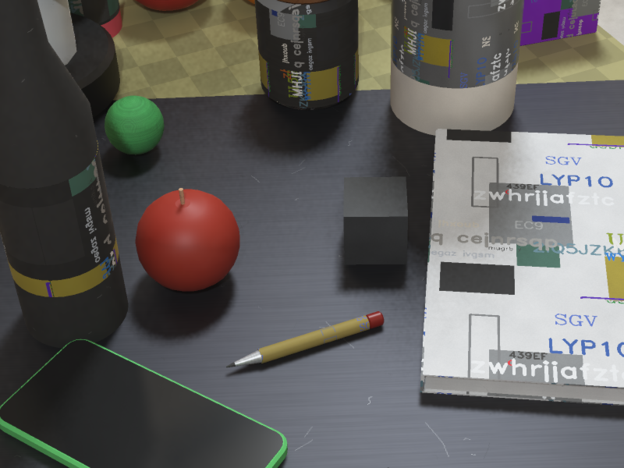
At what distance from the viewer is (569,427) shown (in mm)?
594

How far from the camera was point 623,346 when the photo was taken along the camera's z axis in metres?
0.616

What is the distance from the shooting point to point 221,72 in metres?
0.861

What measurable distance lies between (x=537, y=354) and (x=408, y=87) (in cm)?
24.0

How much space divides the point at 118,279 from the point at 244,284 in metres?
0.078

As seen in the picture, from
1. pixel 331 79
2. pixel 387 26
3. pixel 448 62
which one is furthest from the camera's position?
pixel 387 26

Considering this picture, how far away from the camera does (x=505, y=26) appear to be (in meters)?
0.744

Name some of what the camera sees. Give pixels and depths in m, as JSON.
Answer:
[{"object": "pen", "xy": [312, 339], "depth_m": 0.638}, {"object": "ball", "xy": [134, 125], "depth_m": 0.758}]

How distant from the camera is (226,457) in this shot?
1.891ft

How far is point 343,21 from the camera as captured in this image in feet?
2.550

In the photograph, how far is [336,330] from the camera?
2.106 ft

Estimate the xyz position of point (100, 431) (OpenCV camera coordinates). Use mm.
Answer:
(-109, 102, 592)

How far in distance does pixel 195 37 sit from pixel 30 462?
0.417m

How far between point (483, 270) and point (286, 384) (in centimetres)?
13.5

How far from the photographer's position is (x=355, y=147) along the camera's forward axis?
784mm

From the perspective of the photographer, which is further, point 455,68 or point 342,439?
point 455,68

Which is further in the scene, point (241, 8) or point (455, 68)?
point (241, 8)

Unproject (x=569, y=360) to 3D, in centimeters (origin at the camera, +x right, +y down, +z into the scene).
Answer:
(13.6, 6.7, 61.0)
